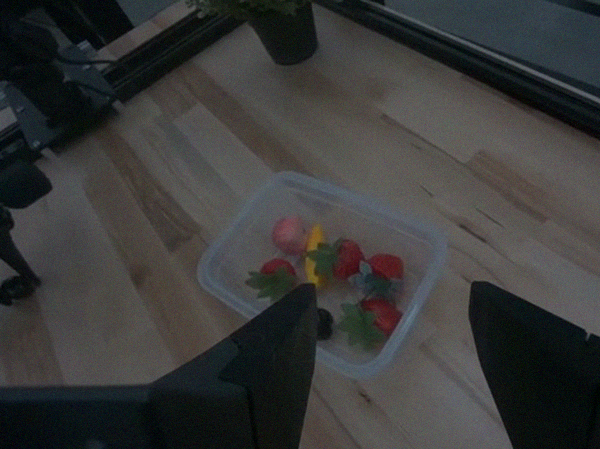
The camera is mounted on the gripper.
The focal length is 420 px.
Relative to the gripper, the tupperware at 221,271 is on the left.
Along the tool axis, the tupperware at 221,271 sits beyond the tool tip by 20.6 centimetres.
